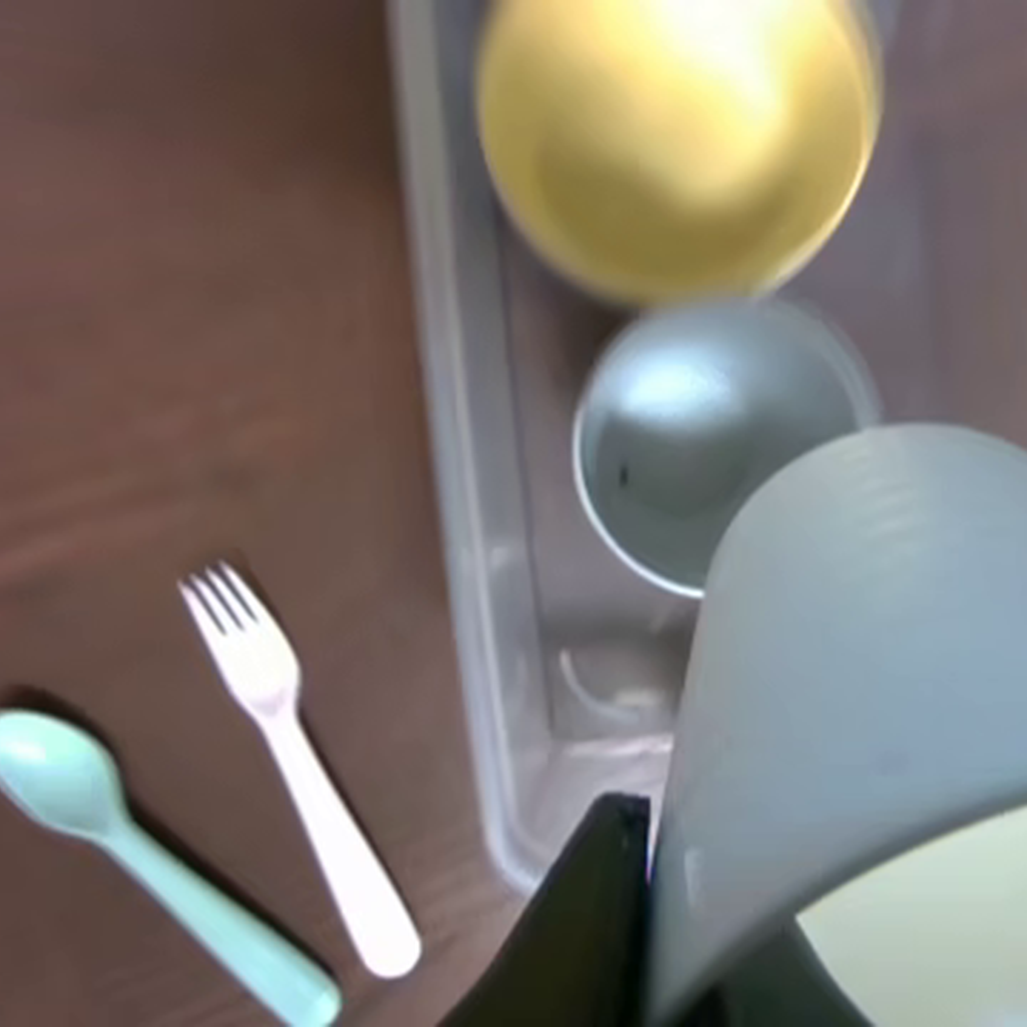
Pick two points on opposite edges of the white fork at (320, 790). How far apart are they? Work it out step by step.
Real span: about 16.1 cm
Edge pixels: (210, 569), (408, 967)
Apparent span = sqrt((408 - 210)^2 + (967 - 569)^2) = 445 px
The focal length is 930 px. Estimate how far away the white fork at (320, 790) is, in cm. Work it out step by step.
Distance from the camera = focal length * real span / apparent span = 930 * 16.1 / 445 = 33.6 cm
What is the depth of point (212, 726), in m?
0.332
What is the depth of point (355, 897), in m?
0.332
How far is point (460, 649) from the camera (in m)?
0.338
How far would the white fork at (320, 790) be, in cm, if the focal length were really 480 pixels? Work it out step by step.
Distance from the camera = focal length * real span / apparent span = 480 * 16.1 / 445 = 17.4 cm
